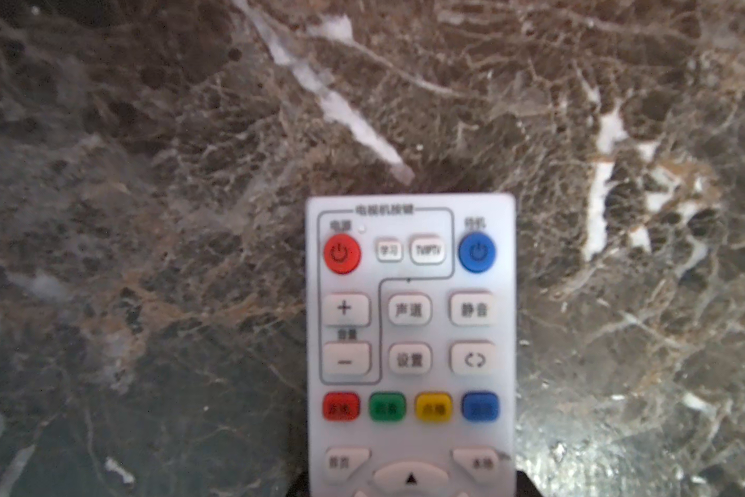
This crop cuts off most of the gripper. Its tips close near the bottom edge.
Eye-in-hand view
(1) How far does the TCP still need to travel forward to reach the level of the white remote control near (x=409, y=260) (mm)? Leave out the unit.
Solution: 13
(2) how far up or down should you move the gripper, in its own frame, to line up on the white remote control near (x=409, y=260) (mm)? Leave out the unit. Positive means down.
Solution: -57
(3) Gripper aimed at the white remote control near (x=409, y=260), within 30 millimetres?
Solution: No
